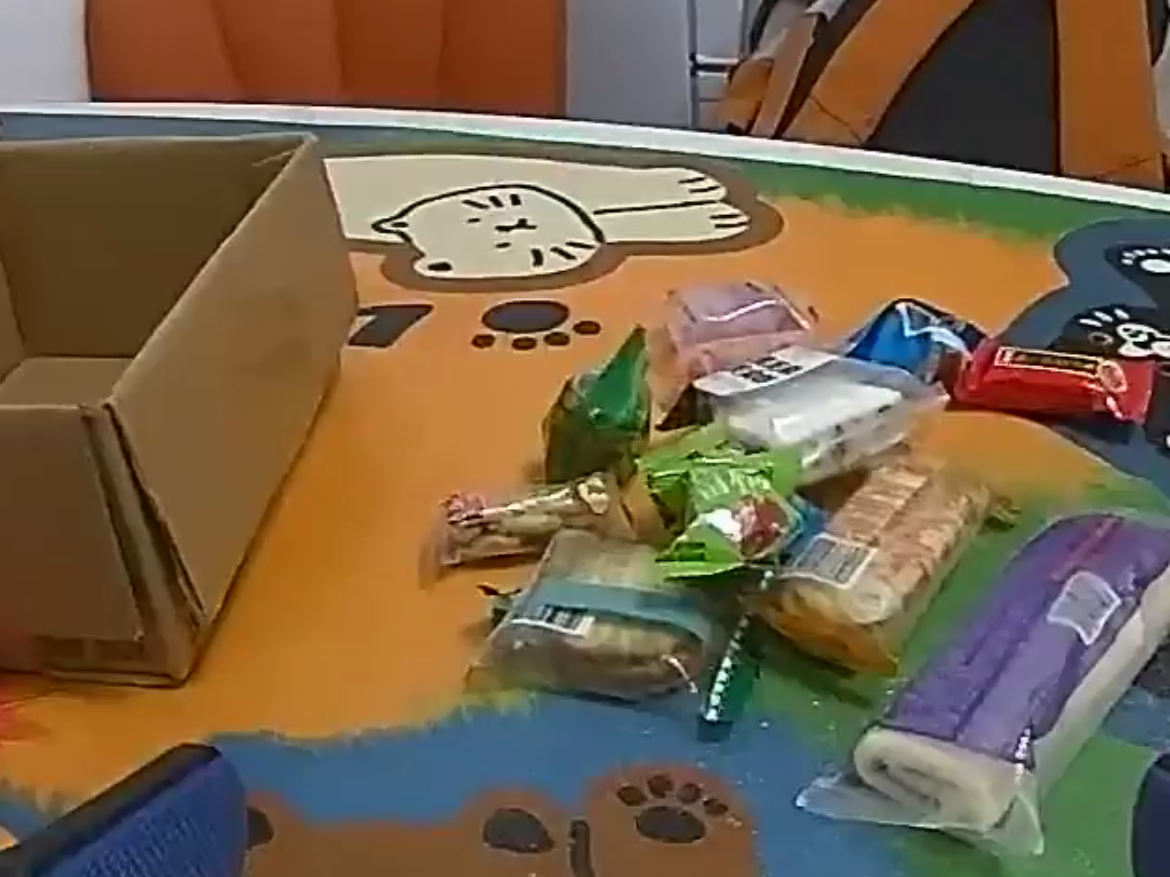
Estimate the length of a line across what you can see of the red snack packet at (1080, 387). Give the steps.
Physical size ~ 7.1 cm
Endpoints: (961, 371), (1150, 397)
Size in the image = sqrt((1150 - 961)**2 + (397 - 371)**2) = 191 px
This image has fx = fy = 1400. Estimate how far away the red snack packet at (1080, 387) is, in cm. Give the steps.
Depth = focal length * physical size / size in the image = 1400 * 7.1 / 191 = 52.0 cm
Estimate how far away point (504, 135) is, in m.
0.797
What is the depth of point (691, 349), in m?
0.512
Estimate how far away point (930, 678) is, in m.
0.356
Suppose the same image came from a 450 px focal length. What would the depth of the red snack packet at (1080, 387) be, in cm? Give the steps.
Depth = focal length * physical size / size in the image = 450 * 7.1 / 191 = 16.7 cm
